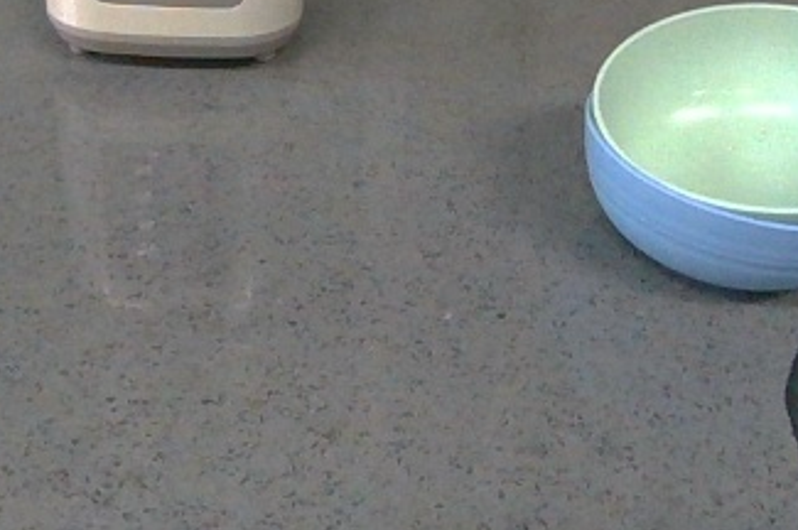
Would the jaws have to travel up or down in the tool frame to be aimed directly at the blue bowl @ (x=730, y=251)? down
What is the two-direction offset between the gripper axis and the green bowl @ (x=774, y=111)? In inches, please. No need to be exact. 9 in to the right, 6 in down
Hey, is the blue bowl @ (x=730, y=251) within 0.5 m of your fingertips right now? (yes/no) yes
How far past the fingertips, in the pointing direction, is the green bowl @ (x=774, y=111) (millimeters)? 327 mm
